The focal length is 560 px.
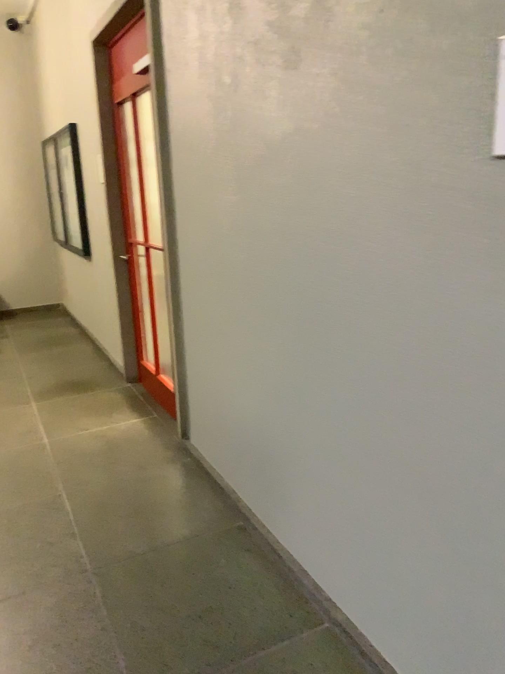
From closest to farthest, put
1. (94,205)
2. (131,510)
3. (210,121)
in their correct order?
(210,121) < (131,510) < (94,205)

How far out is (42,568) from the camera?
7.29 ft

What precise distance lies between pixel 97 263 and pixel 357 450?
3623mm

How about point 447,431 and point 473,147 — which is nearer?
point 473,147

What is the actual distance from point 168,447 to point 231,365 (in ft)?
3.34

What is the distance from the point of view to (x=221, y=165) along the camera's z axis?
7.40 feet

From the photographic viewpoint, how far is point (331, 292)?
167 centimetres

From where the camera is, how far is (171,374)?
11.0 ft

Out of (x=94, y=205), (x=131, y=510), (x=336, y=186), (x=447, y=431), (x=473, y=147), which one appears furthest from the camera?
(x=94, y=205)

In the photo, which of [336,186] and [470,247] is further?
[336,186]

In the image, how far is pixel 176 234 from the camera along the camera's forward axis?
2836mm

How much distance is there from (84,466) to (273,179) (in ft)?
6.42

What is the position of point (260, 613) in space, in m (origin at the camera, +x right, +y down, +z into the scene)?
(0.03, 1.00, 1.96)

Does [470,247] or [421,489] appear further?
[421,489]

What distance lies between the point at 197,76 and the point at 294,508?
180cm

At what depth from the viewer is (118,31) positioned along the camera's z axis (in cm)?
356

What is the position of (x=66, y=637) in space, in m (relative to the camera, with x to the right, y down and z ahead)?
(-0.63, 1.04, 1.88)

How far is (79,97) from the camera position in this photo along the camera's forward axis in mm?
4766

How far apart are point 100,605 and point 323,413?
1084mm

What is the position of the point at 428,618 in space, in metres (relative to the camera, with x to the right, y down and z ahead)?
(0.47, 0.76, 1.46)

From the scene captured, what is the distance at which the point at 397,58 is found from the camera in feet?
4.22

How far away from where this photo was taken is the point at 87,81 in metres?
4.53

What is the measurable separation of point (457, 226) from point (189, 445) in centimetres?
229
